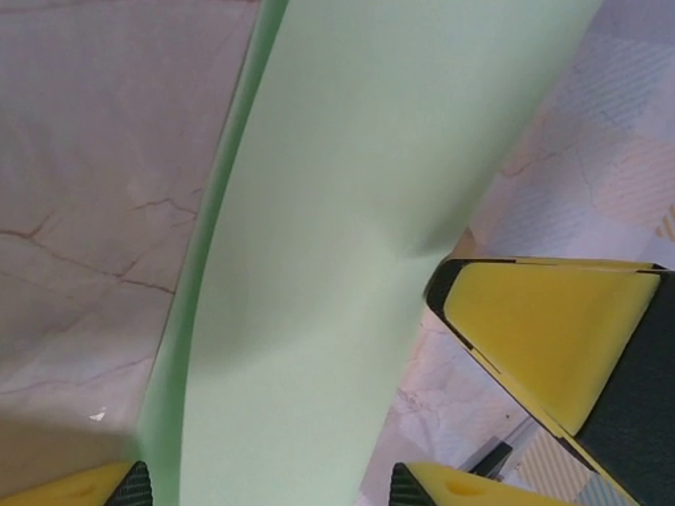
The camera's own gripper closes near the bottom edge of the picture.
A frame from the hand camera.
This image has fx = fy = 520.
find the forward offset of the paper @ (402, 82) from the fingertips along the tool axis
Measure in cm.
3.4 centimeters more.

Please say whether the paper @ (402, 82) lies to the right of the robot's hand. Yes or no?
Yes

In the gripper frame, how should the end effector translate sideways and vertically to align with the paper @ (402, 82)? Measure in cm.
It's 2.5 centimeters right and 6.5 centimeters up in the gripper's frame.

